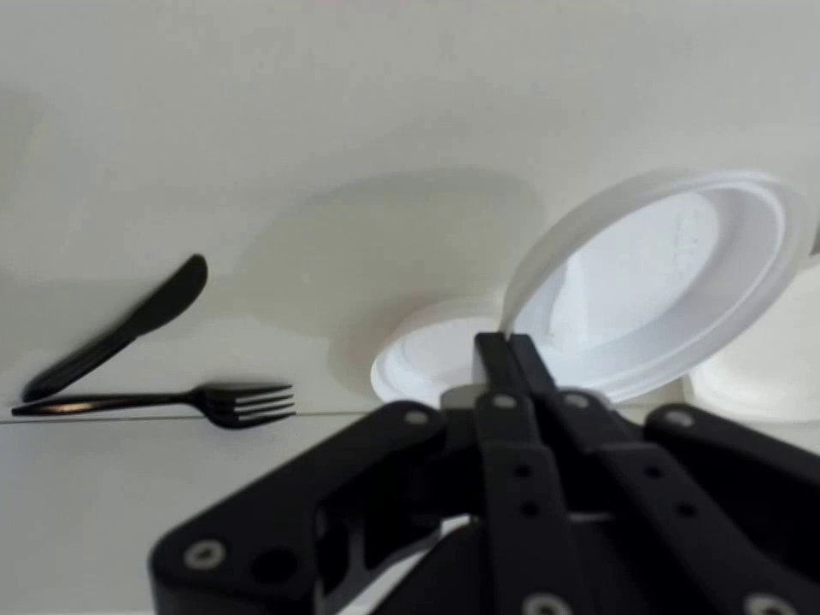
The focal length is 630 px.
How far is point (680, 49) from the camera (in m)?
0.179
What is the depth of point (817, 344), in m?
0.300
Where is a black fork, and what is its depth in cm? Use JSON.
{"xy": [237, 404], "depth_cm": 32.2}
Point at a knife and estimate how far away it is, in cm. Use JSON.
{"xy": [176, 293], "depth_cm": 26.5}
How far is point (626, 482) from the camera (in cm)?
9.5
